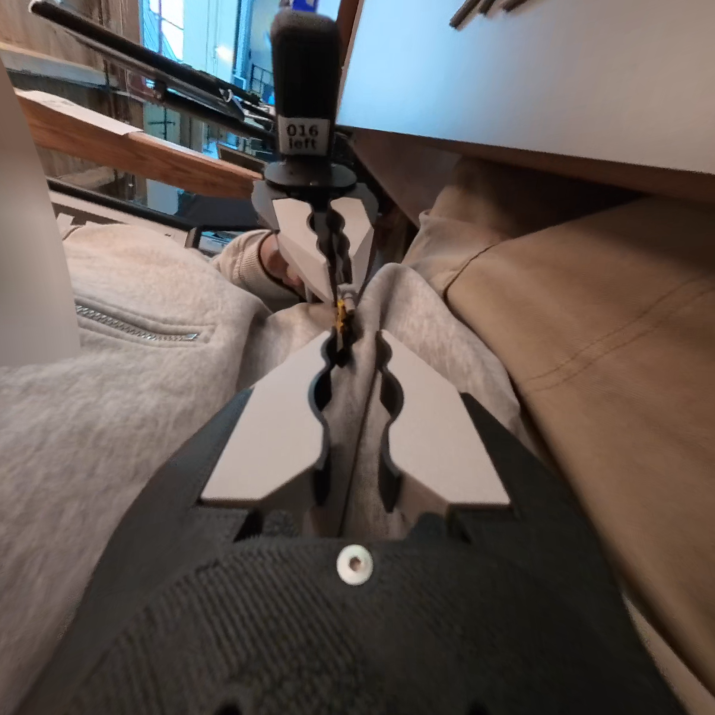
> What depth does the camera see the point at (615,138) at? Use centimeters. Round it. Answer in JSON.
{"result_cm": 9}
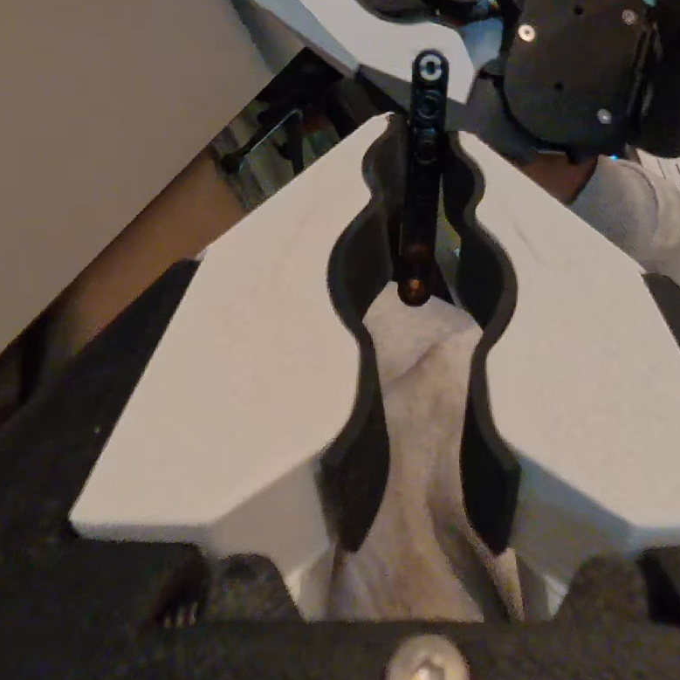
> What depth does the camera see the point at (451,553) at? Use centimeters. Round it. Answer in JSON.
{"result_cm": 19}
